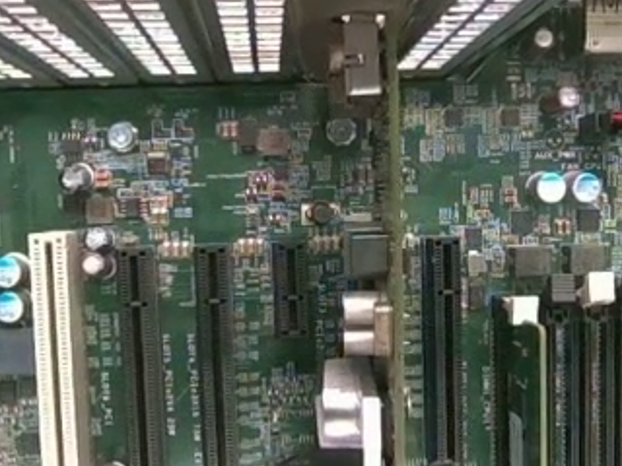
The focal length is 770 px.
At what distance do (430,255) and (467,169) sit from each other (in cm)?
2.6

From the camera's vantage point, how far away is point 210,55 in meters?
0.170

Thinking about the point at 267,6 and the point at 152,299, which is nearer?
the point at 267,6

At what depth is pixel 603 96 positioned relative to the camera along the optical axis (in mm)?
211

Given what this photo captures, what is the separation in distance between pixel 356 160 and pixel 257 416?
0.248 ft

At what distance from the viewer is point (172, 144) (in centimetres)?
20.7

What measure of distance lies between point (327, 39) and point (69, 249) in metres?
0.086

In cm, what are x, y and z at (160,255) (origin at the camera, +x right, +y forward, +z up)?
(-4.1, 20.7, -0.6)

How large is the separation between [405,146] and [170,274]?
2.86 inches

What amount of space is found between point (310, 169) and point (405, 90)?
0.034m

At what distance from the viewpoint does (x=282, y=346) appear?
21.0 centimetres

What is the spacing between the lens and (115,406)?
20.7 cm

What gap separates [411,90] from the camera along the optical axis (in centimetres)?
20.9

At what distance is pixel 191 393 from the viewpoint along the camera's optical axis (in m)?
0.209

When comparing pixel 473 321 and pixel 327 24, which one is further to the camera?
pixel 473 321

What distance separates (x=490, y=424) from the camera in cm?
21.2

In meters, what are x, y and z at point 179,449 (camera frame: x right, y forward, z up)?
(-0.036, 0.209, -0.060)

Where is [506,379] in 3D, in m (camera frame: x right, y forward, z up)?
(0.053, 0.205, -0.040)

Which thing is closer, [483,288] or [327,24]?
[327,24]

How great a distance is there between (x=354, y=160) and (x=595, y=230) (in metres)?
0.070

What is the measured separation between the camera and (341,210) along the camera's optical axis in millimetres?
209
